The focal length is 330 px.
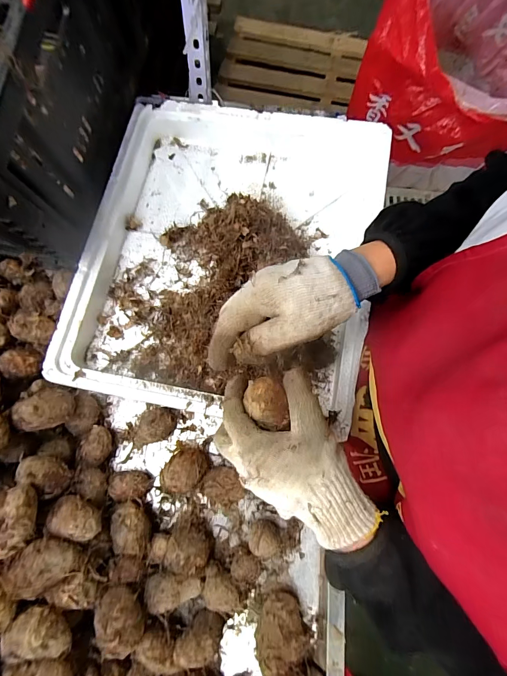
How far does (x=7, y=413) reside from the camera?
368 mm

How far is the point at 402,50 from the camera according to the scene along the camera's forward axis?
534 millimetres

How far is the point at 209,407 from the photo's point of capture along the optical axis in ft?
1.26

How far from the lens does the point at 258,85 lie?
4.550ft

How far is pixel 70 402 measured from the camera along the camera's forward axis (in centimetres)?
39.2

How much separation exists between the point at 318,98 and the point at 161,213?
1248mm

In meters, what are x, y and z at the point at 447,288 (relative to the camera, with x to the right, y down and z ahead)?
(0.135, -0.035, 0.233)

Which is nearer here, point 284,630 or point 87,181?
point 284,630

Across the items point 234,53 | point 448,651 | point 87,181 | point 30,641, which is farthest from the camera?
point 234,53

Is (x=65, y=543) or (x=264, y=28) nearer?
(x=65, y=543)

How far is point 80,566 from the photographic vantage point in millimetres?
344

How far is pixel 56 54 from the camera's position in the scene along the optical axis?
0.37 m

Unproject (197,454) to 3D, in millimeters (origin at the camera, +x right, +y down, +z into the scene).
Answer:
(-67, 140, 402)

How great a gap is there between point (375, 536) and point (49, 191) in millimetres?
472

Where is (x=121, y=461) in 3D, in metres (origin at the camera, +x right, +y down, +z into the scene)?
(-0.170, 0.160, 0.431)

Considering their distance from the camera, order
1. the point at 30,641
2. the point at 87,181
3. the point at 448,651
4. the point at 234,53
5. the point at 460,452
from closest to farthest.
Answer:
1. the point at 460,452
2. the point at 448,651
3. the point at 30,641
4. the point at 87,181
5. the point at 234,53

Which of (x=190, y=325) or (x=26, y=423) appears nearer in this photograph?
(x=26, y=423)

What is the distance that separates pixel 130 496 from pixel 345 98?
1593 millimetres

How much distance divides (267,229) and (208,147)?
0.21m

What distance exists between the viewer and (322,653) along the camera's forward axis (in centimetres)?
37.5

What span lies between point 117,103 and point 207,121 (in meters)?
0.14

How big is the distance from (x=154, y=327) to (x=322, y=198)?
1.014 feet

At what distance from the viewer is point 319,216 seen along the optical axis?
0.49 meters
